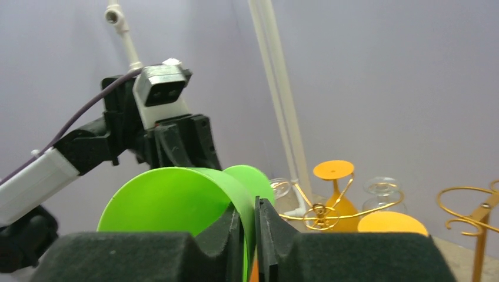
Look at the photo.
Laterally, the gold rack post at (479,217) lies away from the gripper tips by 275 millimeters to the right.
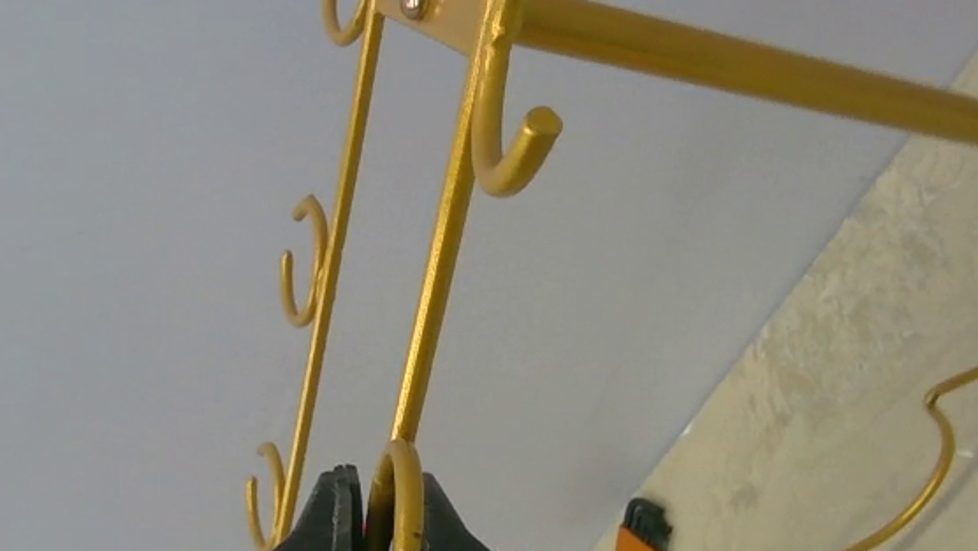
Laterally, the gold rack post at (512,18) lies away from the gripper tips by 16 millimeters to the right.
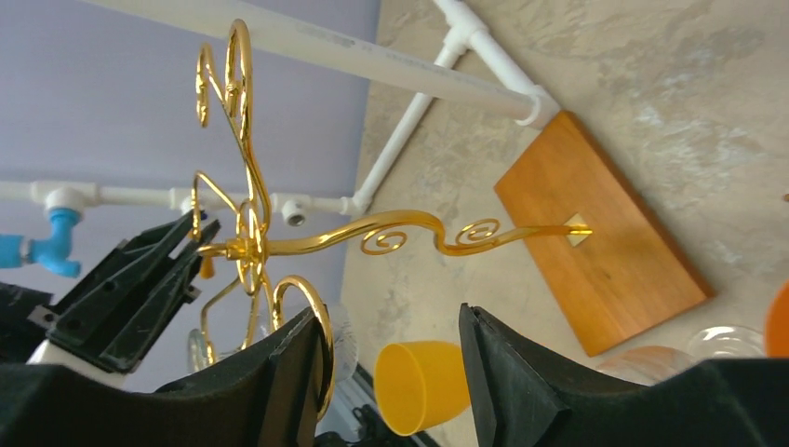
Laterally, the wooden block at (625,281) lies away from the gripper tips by 198 millimeters to the right.
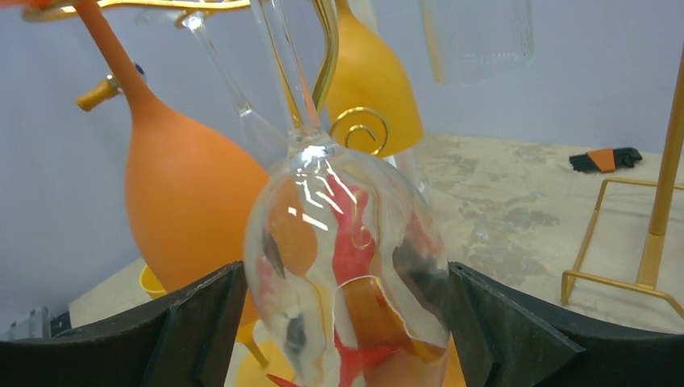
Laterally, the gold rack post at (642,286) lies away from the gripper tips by 231 millimeters to the right.
